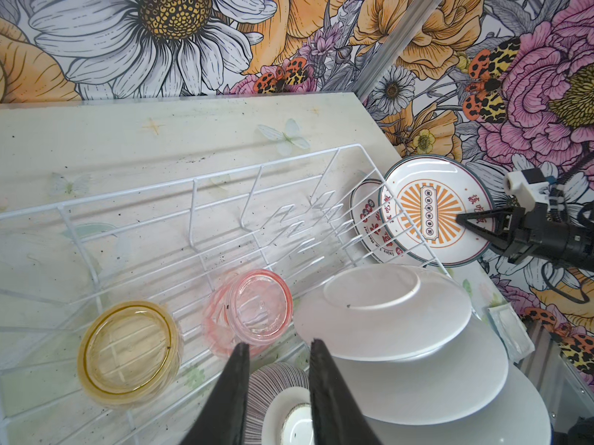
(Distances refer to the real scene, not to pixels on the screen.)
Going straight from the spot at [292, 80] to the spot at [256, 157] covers 260 mm.
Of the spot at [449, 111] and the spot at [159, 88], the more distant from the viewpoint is the spot at [449, 111].
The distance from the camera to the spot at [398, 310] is 257 mm.
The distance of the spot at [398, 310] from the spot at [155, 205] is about 323 mm.
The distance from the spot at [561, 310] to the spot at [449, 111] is 494 mm.
